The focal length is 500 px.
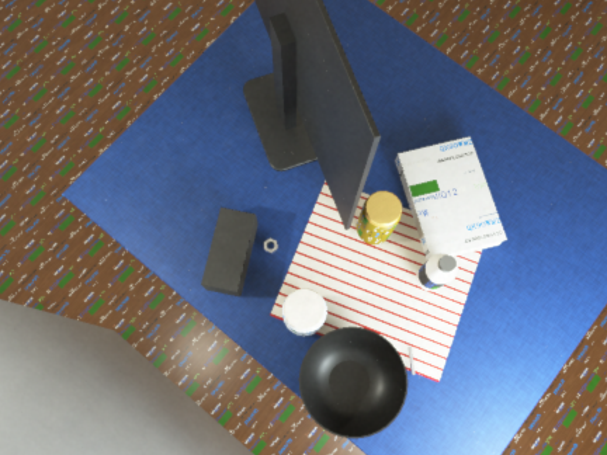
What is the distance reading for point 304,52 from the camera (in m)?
0.79

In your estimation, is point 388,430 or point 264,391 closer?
point 388,430

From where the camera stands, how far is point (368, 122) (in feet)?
1.93

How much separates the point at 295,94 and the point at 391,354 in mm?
509

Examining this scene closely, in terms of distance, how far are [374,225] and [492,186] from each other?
312mm

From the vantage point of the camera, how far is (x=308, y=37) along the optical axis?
0.73m

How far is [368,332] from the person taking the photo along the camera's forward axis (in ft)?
2.90

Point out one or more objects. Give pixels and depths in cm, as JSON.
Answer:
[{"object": "book", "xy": [450, 198], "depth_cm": 100.2}, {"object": "monitor", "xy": [305, 76], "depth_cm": 83.4}, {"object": "jar", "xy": [378, 216], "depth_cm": 89.2}, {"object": "bottle", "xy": [436, 271], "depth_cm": 88.8}]

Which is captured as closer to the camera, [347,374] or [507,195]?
[347,374]

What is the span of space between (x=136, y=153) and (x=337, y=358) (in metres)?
0.59

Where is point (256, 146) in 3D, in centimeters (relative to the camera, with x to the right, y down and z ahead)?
(-9.8, -16.7, 106.8)

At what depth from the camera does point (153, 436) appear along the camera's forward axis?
3.403 ft

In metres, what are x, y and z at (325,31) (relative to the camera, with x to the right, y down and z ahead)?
(0.027, -0.239, 0.641)

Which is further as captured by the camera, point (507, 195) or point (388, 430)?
point (507, 195)

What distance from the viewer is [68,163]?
1965mm

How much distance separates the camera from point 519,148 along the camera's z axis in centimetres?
107.3

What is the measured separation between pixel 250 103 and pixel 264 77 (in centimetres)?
6.6

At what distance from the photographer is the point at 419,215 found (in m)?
0.99
